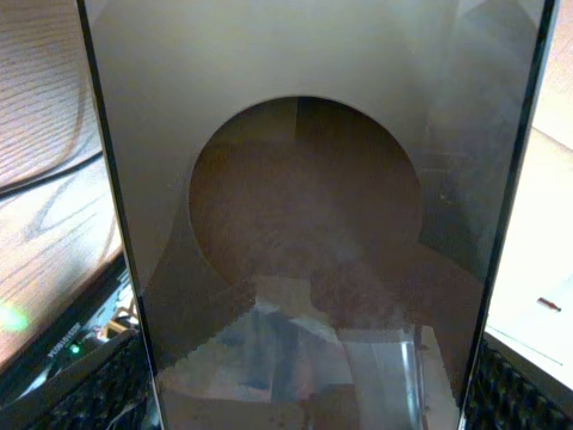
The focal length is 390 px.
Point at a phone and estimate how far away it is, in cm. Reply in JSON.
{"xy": [315, 120], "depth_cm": 7.2}
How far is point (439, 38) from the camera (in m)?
0.07
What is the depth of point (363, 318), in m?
0.09
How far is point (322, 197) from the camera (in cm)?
7.8
